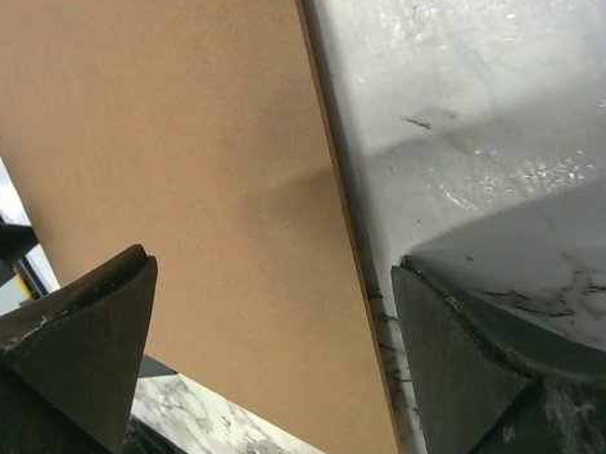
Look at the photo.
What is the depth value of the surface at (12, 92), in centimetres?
Around 29.0 centimetres
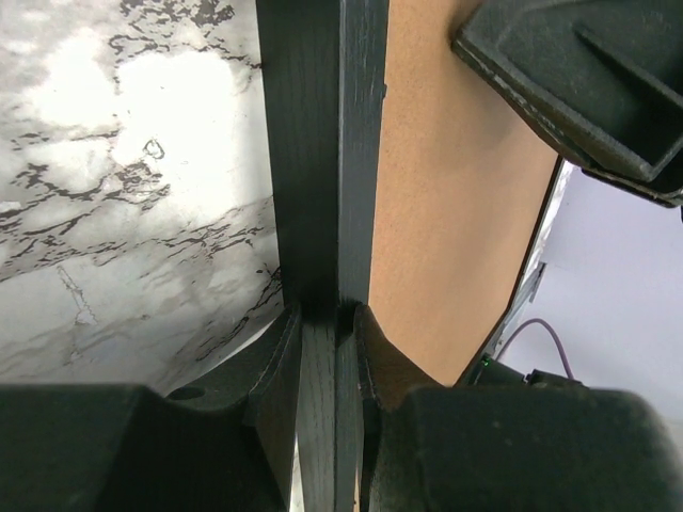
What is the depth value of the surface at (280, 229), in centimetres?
Around 13.1 centimetres
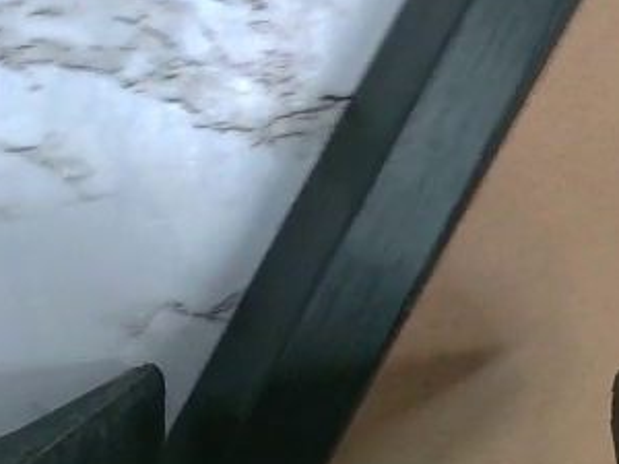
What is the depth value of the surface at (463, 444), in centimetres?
Around 15.9 centimetres
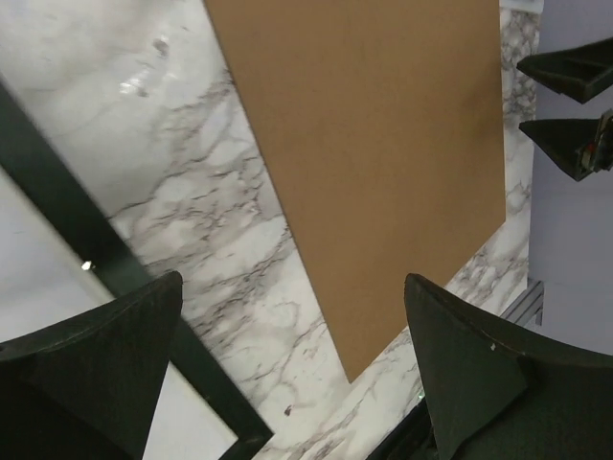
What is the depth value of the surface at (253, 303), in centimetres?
Around 26.5 centimetres
